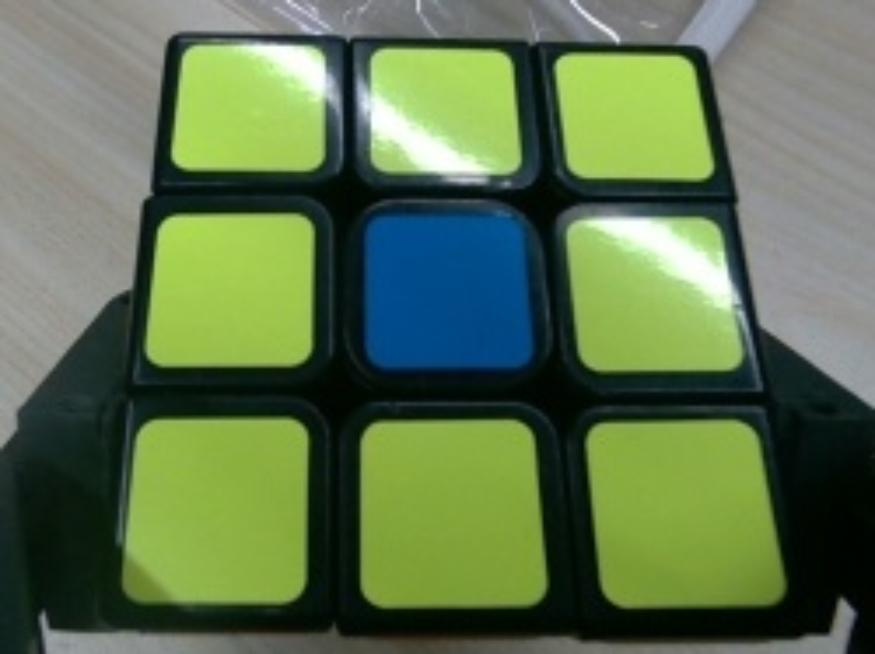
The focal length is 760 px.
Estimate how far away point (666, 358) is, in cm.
6.5
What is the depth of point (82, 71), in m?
0.198
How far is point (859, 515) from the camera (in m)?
0.064
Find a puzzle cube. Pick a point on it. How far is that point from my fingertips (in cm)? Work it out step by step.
Where the fingertips would meet: at (404, 338), depth: about 11.2 cm
Puzzle cube: at (449, 330), depth: about 6.4 cm
Ahead = object depth - fingertip depth = 6.4 - 11.2 = -4.8 cm
Right of the fingertips: about 0.0 cm
Down from the fingertips: about -0.4 cm
Total distance = sqrt(ahead^2 + right^2 + down^2) = sqrt((-4.8)^2 + 0.0^2 + (-0.4)^2) = 4.8 cm
